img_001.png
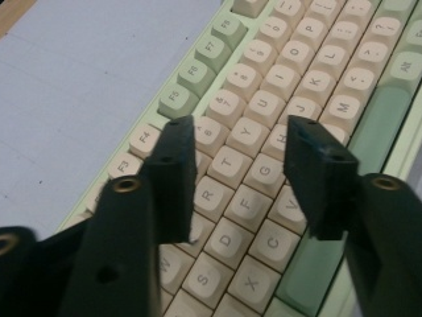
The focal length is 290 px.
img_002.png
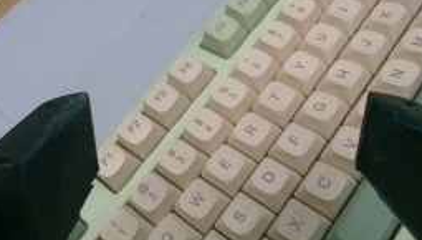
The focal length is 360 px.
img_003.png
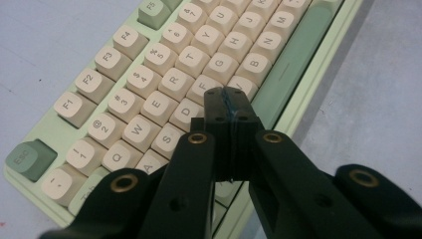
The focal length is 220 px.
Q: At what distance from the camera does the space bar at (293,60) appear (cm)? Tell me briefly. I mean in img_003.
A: I'd say 13.0 cm.
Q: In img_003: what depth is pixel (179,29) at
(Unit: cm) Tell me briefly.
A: About 14.3 cm.
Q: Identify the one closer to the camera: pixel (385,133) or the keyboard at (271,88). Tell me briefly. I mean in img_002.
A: Pixel (385,133) is the nearer one.
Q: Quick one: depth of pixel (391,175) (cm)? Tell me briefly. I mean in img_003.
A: The depth is 12.6 cm.
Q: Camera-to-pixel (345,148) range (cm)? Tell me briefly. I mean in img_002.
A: The camera is 13.9 cm from pixel (345,148).
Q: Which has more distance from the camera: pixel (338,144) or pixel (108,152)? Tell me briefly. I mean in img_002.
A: Pixel (108,152), by depth.
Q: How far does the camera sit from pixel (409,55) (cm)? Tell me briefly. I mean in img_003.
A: It's about 15.0 cm away.
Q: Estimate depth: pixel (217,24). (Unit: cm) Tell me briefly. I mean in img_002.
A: Somewhere near 18.4 cm.
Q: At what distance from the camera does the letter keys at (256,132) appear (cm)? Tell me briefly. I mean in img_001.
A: Maybe 14.6 cm.
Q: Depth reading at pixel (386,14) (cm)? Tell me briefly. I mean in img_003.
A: Looks like 16.5 cm.
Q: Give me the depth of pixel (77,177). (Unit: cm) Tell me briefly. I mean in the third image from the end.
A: The depth is 20.5 cm.
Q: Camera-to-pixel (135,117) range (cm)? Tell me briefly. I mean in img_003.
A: Depth: 12.7 cm.
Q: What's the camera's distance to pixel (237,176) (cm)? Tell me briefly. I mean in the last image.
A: Roughly 8.9 cm.
